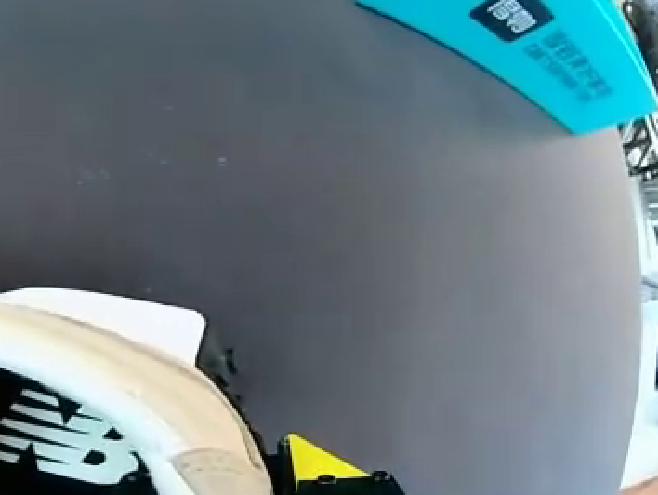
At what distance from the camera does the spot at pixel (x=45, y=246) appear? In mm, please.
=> 133
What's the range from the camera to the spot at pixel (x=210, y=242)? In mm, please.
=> 173
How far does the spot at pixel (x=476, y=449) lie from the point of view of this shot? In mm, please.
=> 252
